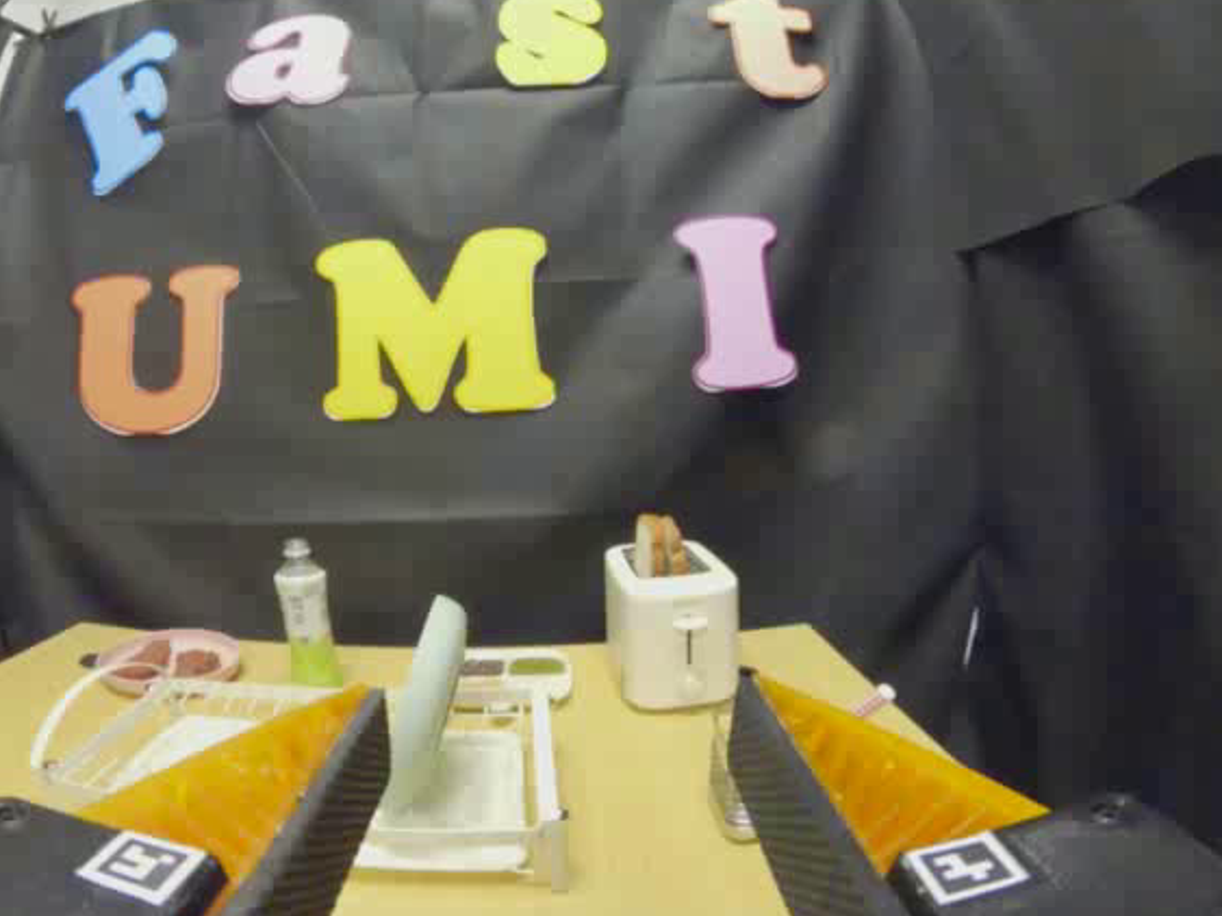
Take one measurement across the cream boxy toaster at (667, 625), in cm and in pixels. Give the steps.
Physical size ≈ 13.6 cm
Endpoints: (607, 629), (737, 622)
Apparent size = √((737 − 607)² + (629 − 622)²) = 130 px
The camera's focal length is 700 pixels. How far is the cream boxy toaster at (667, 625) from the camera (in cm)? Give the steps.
Depth = focal length × physical size / apparent size = 700 × 13.6 / 130 = 73.2 cm
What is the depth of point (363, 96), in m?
1.028
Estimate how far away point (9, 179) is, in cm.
90.9
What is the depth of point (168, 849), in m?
0.062
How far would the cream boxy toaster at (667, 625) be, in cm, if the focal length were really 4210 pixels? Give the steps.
Depth = focal length × physical size / apparent size = 4210 × 13.6 / 130 = 440.4 cm
